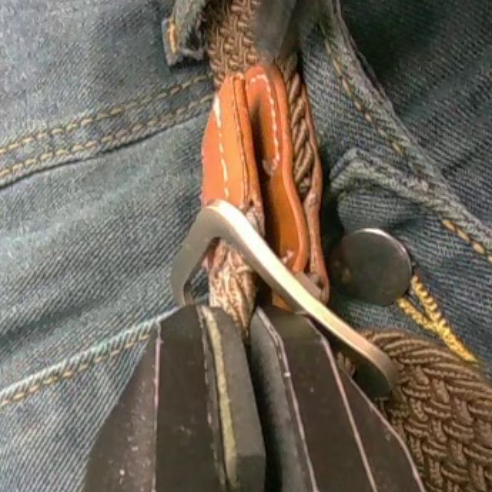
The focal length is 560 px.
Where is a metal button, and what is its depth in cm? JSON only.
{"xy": [370, 264], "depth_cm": 10.1}
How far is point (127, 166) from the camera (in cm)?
13.5
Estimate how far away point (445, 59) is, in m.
0.110
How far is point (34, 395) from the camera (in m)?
0.124
